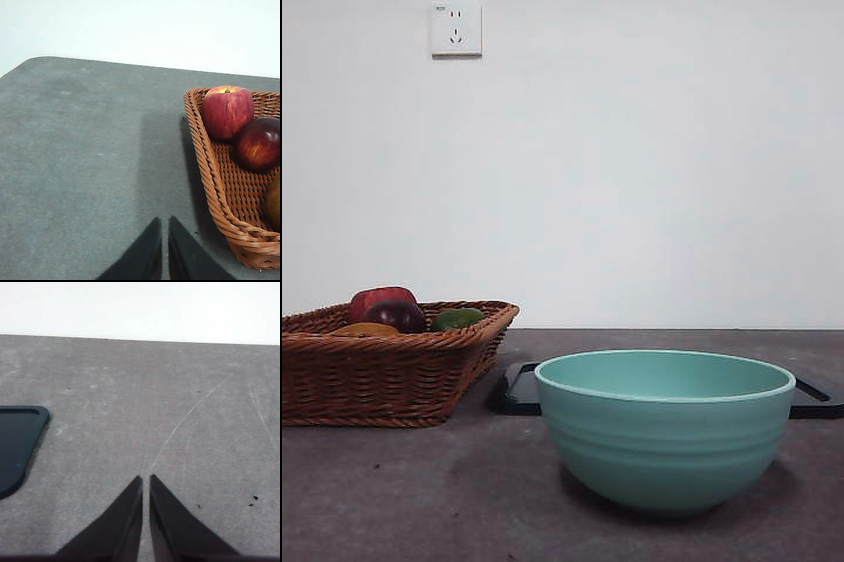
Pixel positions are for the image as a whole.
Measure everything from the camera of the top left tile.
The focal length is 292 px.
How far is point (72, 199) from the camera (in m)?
0.297
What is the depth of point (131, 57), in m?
0.700
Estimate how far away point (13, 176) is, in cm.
31.8
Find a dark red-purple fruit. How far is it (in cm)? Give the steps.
Position in the image: (261, 142)
Edge pixels: (248, 123), (277, 163)
Apparent span = sqrt((277 - 248)**2 + (163 - 123)**2) = 49 px
Physical span ~ 5.6 cm
Depth = focal length * physical span / apparent span = 292 * 5.6 / 49 = 33.4 cm
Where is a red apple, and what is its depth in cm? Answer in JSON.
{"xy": [227, 110], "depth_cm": 36.7}
